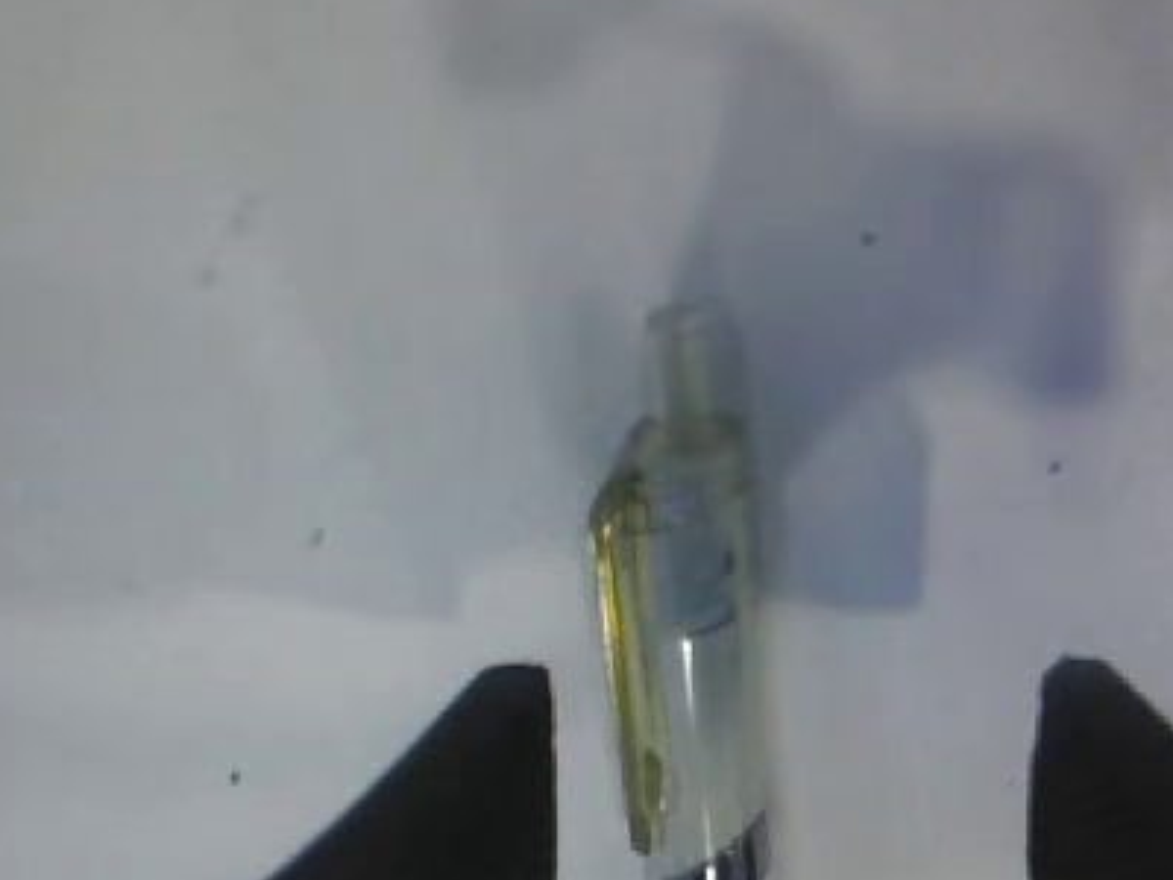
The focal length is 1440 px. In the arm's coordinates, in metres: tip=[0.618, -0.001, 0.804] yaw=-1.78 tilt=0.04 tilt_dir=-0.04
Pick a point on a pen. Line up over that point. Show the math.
Pen: at (699, 731)
Where the gripper would land: (792, 618)
Gap right in the picture ≈ -0.009 m
Gap up in the picture ≈ -0.008 m
Picture right, in the arm's axes = (cos(yaw), sin(yaw)) = (cos(-1.78), sin(-1.78)) = (-0.208, -0.978)
Picture up, in the arm's axes = (-sin(yaw), cos(yaw)) = (0.978, -0.208)
Move = gap right · picture right + gap up · picture up = -0.009 · (-0.208, -0.978) + (-0.008) · (0.978, -0.208) = (-0.006, 0.010) m
New position = tip + move = (0.618, -0.001) + (-0.006, 0.010) = (0.612, 0.009) m
Distance to move = √((-0.006)² + 0.010²) = 0.012 m
Lined up before the move (within 0.02 m)? 0.012 < 0.02, so yes
